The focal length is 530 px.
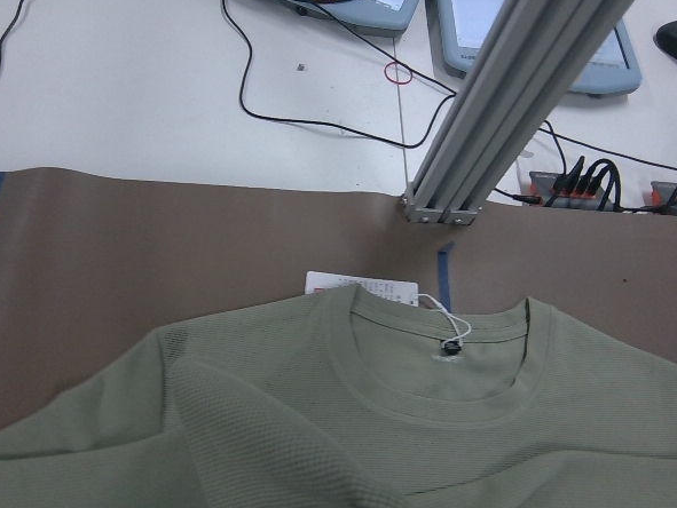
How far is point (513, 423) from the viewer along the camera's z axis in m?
0.434

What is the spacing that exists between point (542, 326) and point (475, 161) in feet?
0.534

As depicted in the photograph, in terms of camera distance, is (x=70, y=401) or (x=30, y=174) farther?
(x=30, y=174)

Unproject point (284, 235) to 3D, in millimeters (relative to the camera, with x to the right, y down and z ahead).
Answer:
(-49, -17, 485)

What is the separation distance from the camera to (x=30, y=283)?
42.7 centimetres

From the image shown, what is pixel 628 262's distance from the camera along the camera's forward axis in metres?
0.530

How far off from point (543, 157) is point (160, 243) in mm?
520

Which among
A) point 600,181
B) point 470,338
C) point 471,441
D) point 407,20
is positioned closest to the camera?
point 471,441

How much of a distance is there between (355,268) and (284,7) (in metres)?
0.490

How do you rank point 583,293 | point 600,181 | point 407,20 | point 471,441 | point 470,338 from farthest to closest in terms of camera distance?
1. point 407,20
2. point 600,181
3. point 583,293
4. point 470,338
5. point 471,441

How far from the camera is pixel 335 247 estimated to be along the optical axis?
48.7cm

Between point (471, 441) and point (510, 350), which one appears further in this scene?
point (510, 350)

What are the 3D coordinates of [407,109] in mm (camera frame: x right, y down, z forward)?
(93, -197, 728)

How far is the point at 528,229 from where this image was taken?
53.0cm

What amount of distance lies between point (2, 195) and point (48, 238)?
6.1 cm

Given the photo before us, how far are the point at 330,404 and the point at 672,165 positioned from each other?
2.102ft

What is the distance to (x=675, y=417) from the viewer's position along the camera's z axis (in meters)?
0.460

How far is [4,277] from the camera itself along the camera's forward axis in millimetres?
425

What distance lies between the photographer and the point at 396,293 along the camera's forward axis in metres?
0.475

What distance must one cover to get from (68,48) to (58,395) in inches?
19.49

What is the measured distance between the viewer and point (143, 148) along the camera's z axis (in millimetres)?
635

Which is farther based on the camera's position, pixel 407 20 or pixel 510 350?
pixel 407 20

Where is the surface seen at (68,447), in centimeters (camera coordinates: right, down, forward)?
(-19.2, 13.8, 37.5)
